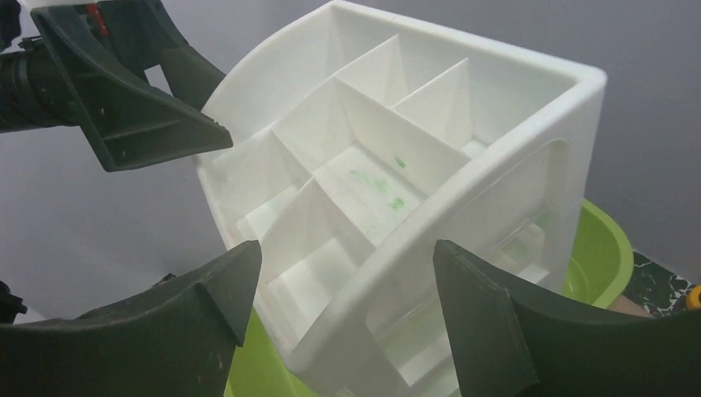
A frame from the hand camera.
How far in the gripper's pointing direction does the white organizer @ (412, 127) lie beyond the fingertips? Use centimetres.
Answer:
7.6 centimetres more.
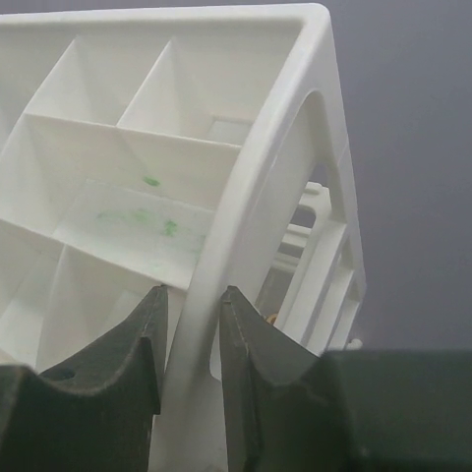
How far in the gripper's pointing direction does the white organizer @ (121, 132) lie beyond the fingertips? Use centimetres.
Answer:
9.2 centimetres more.
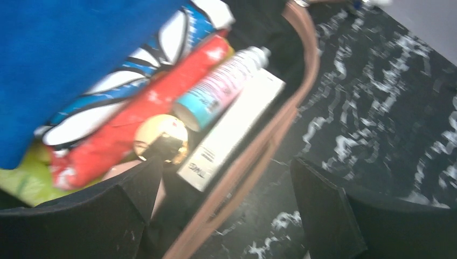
How far in the gripper's pointing direction does the blue towel @ (69, 39) lie beyond the fingertips? Use centimetres.
Answer:
14.4 centimetres more.
